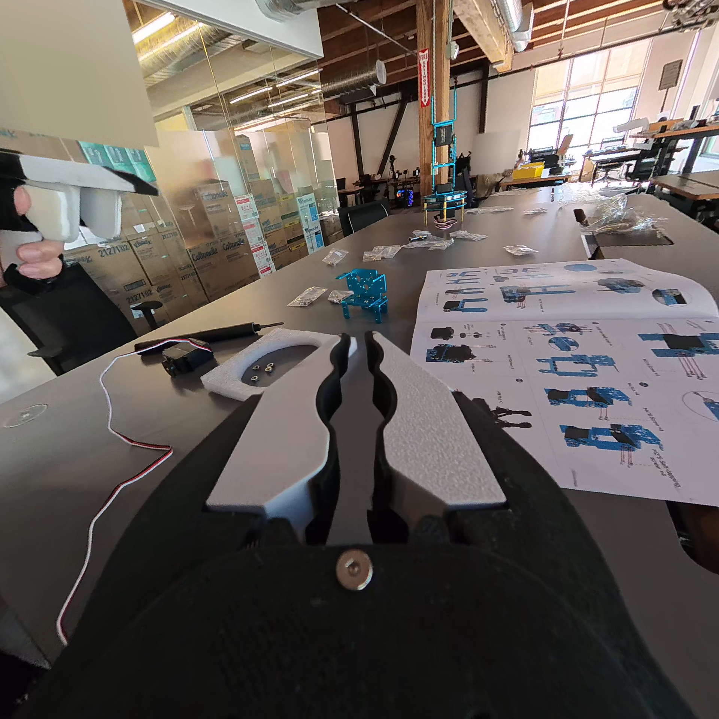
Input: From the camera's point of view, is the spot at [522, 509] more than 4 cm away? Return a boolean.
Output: True
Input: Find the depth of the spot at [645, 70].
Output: Around 490.7 cm
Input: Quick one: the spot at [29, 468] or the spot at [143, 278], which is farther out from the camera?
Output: The spot at [143, 278]
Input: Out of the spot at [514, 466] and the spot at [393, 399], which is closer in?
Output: The spot at [514, 466]
